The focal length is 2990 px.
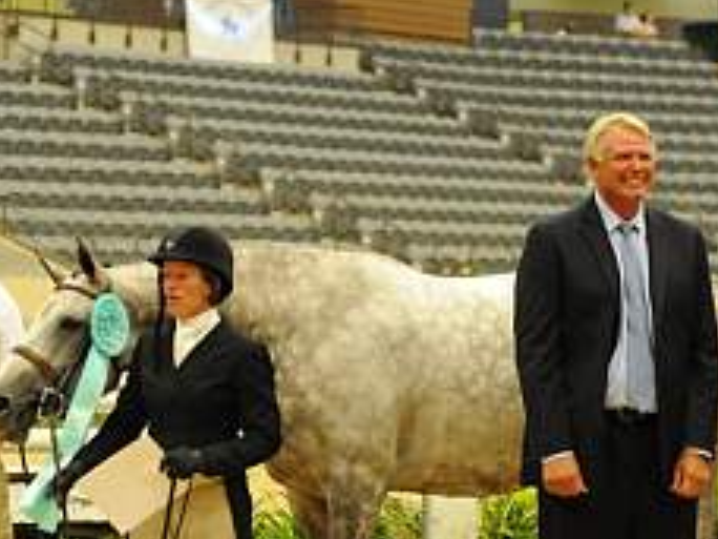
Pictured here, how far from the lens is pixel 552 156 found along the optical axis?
40548 millimetres

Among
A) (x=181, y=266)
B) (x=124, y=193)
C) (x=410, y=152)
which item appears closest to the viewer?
(x=181, y=266)

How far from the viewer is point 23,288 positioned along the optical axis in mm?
27393

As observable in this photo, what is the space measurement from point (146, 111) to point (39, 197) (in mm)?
5261

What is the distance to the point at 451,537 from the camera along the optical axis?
11275mm

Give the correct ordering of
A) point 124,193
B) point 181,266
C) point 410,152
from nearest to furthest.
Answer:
point 181,266
point 124,193
point 410,152

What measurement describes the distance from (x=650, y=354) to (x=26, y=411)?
1.95 m

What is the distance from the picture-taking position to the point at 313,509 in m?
10.1

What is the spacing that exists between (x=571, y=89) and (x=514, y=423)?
34612 millimetres

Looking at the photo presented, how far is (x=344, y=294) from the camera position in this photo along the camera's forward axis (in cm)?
999

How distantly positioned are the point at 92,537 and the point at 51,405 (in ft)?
9.82

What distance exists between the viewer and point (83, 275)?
964cm

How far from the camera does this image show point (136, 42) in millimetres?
39652

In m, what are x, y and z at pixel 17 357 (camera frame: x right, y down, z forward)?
(-1.07, 0.28, 9.38)

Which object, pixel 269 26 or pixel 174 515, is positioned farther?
pixel 269 26

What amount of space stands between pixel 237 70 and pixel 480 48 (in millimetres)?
6900

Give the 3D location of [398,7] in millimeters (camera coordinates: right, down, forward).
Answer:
(582, -3889, 44843)

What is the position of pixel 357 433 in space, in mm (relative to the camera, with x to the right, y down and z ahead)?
(-5, 537, 9823)

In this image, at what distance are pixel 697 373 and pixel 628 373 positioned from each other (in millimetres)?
218

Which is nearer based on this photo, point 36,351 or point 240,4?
point 36,351

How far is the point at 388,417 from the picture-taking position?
9.90 m

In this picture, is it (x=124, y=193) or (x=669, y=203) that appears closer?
(x=124, y=193)

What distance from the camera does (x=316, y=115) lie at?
128 ft
